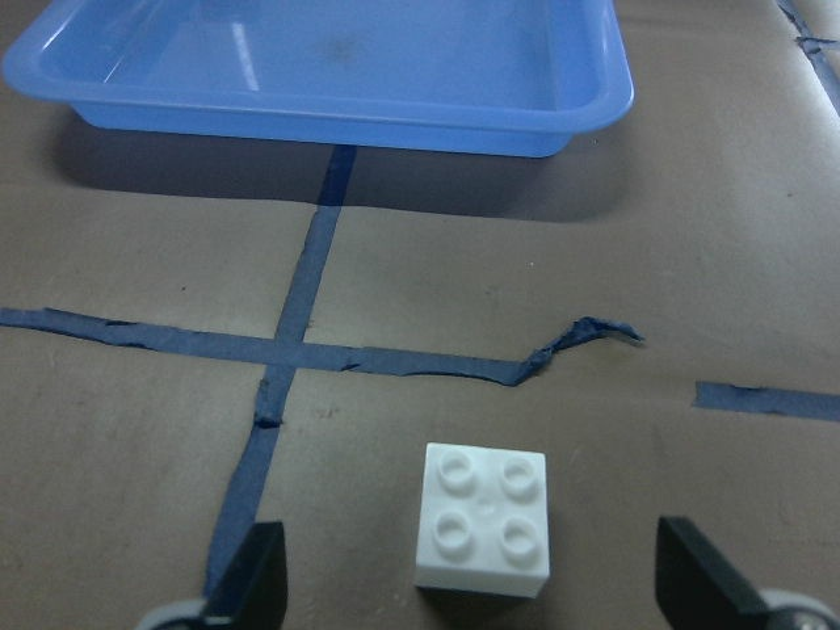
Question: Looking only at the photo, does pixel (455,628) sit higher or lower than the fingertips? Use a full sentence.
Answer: Pixel (455,628) is lower in the photo.

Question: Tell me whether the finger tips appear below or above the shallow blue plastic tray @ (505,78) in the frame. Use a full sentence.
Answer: The finger tips appear below the shallow blue plastic tray @ (505,78) in the frame.

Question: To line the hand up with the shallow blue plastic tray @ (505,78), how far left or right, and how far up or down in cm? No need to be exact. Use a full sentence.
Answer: To point right at the shallow blue plastic tray, I need to shift 3 centimetres right and 16 centimetres up.

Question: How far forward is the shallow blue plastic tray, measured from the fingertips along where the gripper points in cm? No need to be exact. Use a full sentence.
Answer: For the fingertips to be even with the shallow blue plastic tray, the arm must advance 16 centimetres.

